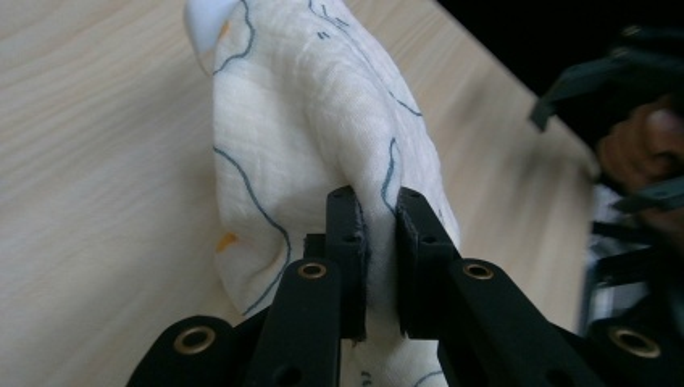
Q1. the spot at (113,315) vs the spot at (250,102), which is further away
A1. the spot at (113,315)

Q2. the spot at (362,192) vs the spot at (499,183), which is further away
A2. the spot at (499,183)

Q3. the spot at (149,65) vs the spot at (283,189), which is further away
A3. the spot at (149,65)

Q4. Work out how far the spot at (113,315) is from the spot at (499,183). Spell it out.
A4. eleven inches

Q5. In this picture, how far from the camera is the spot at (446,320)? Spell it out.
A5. three inches

